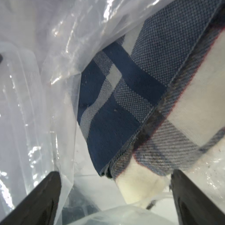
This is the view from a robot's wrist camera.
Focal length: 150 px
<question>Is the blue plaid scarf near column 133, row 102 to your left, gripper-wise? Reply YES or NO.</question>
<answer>NO</answer>
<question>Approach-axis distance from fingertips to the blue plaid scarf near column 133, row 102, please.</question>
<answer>roughly 8 centimetres</answer>
